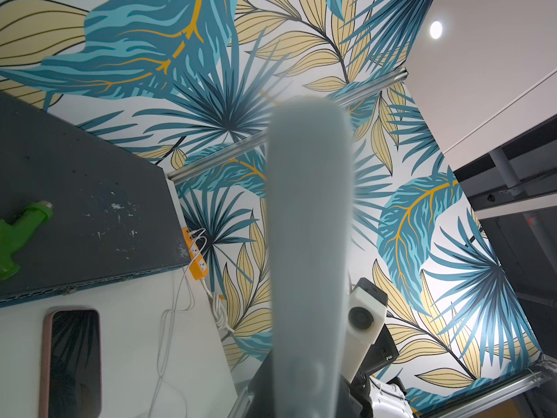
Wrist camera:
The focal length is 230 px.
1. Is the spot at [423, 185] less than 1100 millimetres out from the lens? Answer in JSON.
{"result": true}
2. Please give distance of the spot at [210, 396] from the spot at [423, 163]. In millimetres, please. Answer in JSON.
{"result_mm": 928}
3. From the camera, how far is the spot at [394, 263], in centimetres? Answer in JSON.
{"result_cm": 75.9}
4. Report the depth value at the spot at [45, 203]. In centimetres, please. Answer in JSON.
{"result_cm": 35.3}
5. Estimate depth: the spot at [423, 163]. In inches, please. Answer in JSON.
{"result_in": 31.0}
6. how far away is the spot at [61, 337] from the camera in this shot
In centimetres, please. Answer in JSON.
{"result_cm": 36.2}
